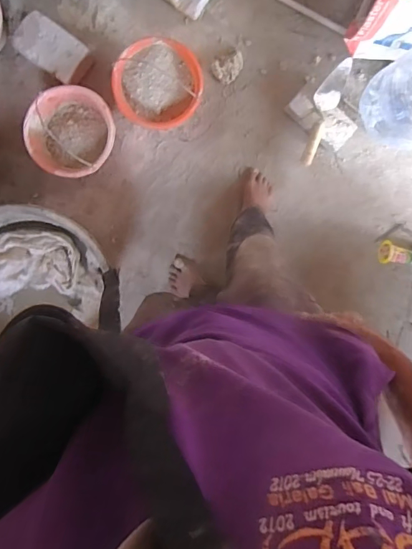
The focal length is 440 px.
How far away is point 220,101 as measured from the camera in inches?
48.09

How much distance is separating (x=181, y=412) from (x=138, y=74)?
101.8cm

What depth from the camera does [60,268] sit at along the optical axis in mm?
1216

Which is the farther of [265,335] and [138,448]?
[265,335]

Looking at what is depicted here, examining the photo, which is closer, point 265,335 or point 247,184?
point 265,335

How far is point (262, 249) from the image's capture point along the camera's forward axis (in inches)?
32.04

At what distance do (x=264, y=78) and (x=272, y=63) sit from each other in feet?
0.154

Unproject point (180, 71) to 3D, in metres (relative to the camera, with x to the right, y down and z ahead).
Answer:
(-0.064, -0.545, 1.105)

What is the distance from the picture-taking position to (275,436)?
0.268m

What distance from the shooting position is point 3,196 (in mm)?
1349

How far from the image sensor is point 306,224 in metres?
1.280

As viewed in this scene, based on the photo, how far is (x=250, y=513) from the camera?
0.718ft

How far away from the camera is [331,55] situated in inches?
45.91

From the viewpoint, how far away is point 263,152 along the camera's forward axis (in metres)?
1.255

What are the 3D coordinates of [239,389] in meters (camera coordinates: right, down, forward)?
(0.023, 0.071, 0.306)

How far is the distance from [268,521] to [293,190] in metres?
1.114

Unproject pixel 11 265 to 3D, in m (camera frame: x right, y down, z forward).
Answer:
(-0.519, -0.042, 1.209)

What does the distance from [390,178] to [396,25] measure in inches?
16.01

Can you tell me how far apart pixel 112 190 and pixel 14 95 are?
389mm

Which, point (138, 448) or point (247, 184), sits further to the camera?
point (247, 184)

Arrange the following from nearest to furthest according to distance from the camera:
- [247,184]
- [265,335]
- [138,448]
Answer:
[138,448], [265,335], [247,184]

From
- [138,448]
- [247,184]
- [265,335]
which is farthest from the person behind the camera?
[247,184]

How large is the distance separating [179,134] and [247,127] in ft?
0.659
